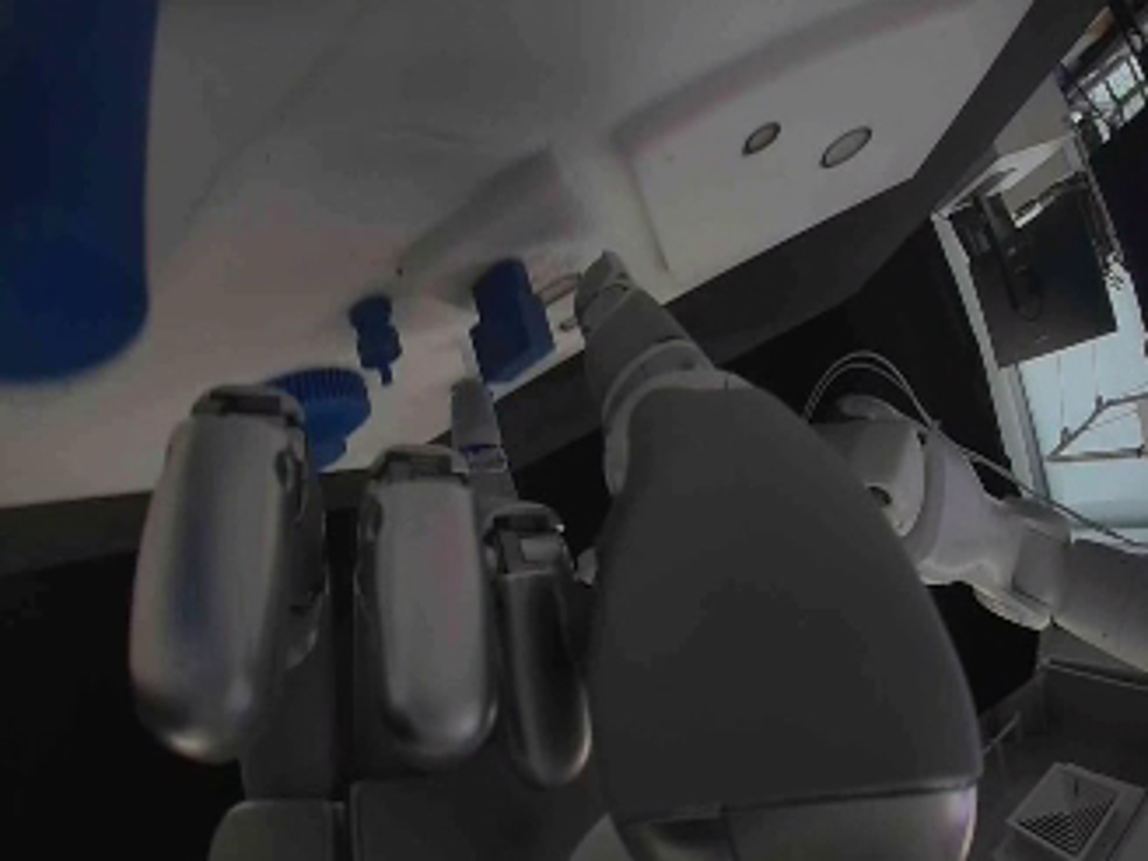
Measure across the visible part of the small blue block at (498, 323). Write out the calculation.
Real size ≈ 2.3 cm
Opposite edges: (469, 332), (543, 311)
Size in pixels = √((543 − 469)² + (332 − 311)²) = 77 px
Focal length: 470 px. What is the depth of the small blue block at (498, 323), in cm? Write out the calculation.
Depth = focal length × real size / size in pixels = 470 × 2.3 / 77 = 14.0 cm
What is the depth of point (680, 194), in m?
0.144
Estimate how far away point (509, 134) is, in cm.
10.0
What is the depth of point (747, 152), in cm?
13.2
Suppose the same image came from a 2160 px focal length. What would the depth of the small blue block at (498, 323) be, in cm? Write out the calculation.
Depth = focal length × real size / size in pixels = 2160 × 2.3 / 77 = 64.5 cm
